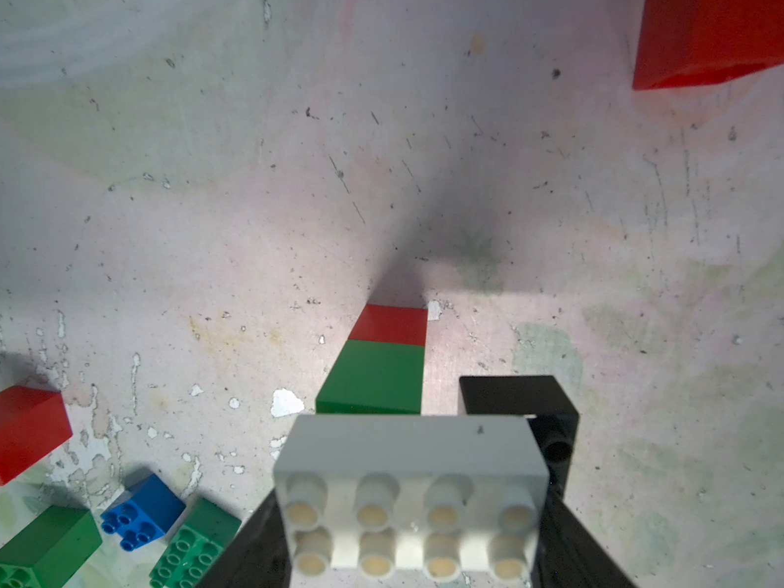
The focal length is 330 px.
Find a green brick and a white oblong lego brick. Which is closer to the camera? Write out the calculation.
Green brick: pixel (374, 375), depth ≈ 11.6 cm
White oblong lego brick: pixel (412, 487), depth ≈ 6.8 cm
Depths: 6.8 < 11.6
Closer to the camera: white oblong lego brick
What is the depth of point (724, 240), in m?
0.147
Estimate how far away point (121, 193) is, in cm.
16.5
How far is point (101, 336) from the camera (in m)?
0.192
